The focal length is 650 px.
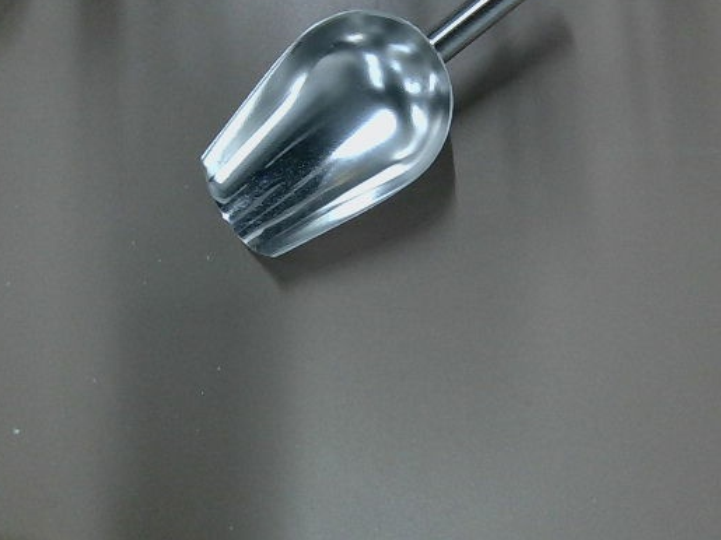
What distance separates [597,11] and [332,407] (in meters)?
0.27

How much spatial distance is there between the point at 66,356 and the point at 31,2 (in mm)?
209

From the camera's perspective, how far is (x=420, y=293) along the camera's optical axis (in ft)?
1.18

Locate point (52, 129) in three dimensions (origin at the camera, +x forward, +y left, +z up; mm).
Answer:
(379, 178, 81)

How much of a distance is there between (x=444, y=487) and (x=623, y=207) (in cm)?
18.3

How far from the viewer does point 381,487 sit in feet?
1.17

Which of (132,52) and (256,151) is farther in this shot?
(132,52)

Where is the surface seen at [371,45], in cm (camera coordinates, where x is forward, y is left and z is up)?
(33.4, -0.6, 11.7)

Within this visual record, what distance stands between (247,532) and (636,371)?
22.9cm

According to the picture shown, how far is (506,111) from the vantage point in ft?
1.19

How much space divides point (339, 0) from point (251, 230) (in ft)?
0.47

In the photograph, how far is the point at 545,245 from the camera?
35.7 centimetres

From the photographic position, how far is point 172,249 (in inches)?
14.58

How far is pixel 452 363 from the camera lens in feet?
1.17

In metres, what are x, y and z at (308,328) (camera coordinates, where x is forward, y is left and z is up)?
(0.363, 0.029, -0.032)

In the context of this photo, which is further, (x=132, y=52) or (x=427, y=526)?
(x=132, y=52)

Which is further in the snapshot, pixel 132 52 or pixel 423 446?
pixel 132 52

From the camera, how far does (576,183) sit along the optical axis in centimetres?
35.8

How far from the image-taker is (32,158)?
1.241ft

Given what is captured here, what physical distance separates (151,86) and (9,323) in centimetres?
15.7

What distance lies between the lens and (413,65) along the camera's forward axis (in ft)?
1.09
